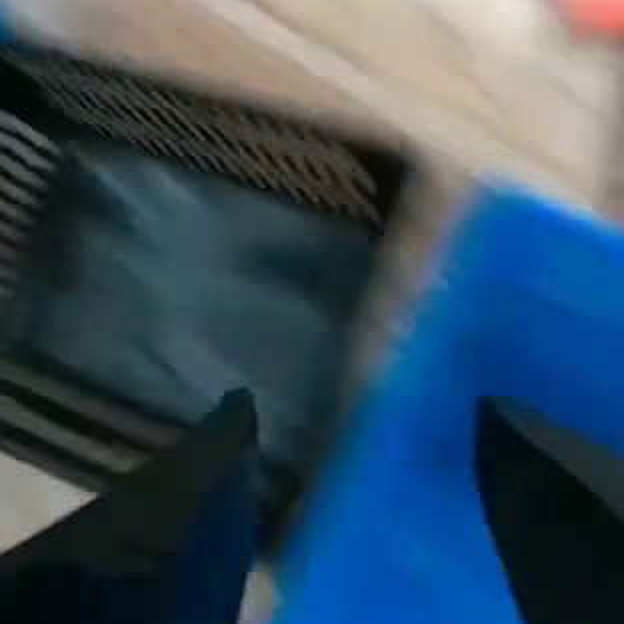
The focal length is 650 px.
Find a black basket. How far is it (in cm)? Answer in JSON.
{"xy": [49, 119], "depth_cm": 24.3}
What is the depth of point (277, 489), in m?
0.217
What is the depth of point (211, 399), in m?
0.223
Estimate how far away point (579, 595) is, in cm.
7.3
